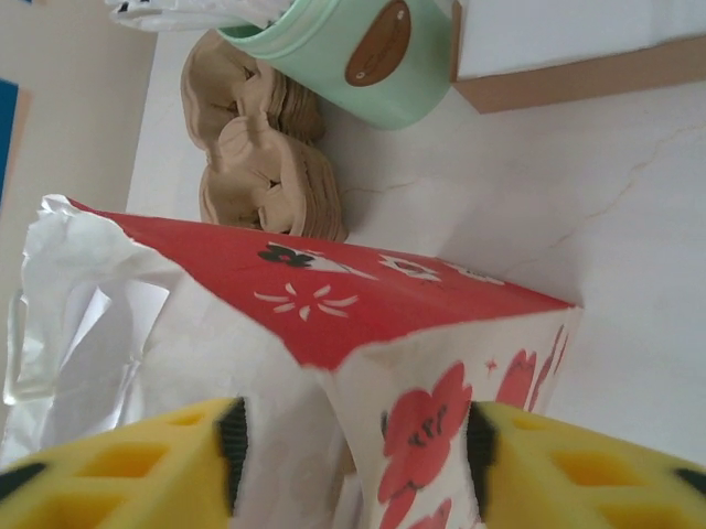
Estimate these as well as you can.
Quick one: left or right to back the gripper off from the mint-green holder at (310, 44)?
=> Right.
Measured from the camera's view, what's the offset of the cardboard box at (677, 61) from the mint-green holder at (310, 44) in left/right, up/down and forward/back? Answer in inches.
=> Right by 7.8 inches, down by 0.8 inches, back by 0.9 inches.
